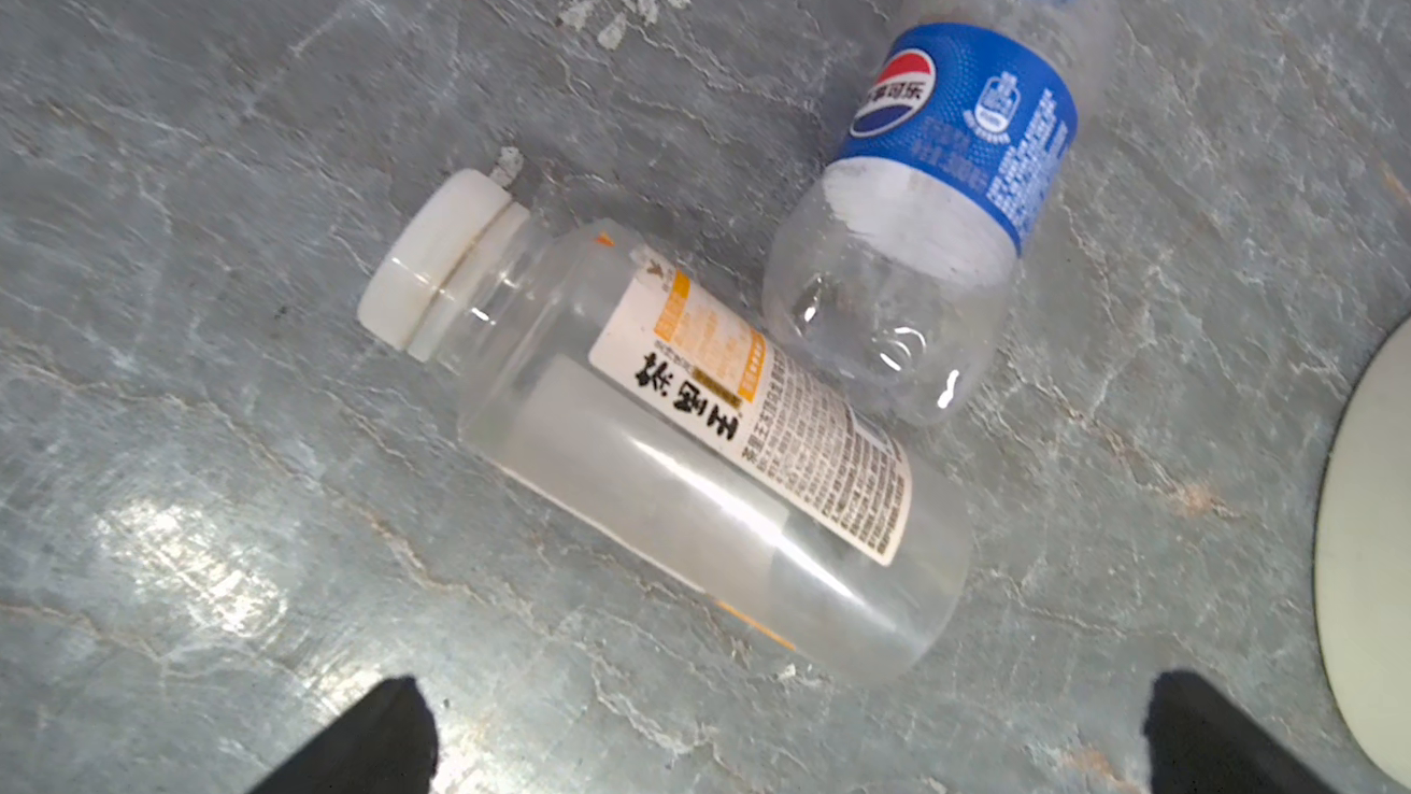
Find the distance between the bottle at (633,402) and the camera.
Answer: 14.9 centimeters.
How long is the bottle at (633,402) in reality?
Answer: 14.6 centimeters.
